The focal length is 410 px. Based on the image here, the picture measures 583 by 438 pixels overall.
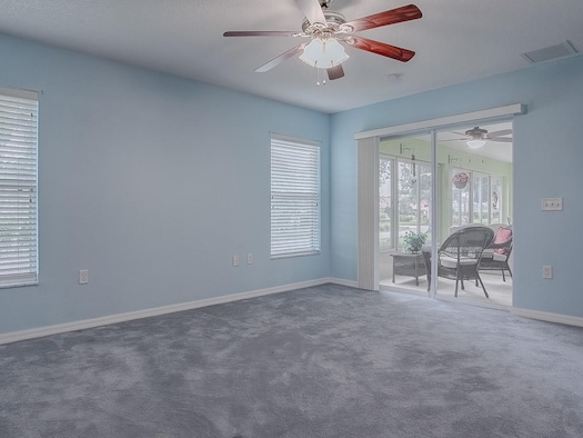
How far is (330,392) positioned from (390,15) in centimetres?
222

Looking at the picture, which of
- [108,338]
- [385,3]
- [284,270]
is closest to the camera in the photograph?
[385,3]

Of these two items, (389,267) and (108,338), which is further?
(389,267)

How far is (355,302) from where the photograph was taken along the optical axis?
473cm

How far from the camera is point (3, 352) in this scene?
3.06 m

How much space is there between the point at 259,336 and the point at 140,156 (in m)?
2.13

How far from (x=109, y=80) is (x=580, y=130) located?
443 centimetres

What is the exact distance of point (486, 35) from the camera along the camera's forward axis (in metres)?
3.31

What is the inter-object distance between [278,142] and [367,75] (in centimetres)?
158

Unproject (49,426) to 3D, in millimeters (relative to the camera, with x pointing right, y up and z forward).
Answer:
(-1211, -1036, 2038)

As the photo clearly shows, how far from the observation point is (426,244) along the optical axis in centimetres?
511

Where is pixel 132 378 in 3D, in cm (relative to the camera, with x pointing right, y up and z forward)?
(-102, -102, 260)

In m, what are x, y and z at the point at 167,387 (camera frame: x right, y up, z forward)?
(-0.76, -1.02, 2.47)

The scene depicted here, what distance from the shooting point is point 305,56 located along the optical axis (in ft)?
9.60

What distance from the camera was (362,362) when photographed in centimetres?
287

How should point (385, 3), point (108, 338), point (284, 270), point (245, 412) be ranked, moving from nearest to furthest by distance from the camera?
1. point (245, 412)
2. point (385, 3)
3. point (108, 338)
4. point (284, 270)

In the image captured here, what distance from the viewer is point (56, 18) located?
9.88ft

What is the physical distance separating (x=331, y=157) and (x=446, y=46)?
2.62 m

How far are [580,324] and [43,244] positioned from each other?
191 inches

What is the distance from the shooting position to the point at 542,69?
13.0ft

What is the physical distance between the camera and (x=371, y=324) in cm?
385

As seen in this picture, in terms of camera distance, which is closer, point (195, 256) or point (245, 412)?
point (245, 412)

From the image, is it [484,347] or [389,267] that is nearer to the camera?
[484,347]
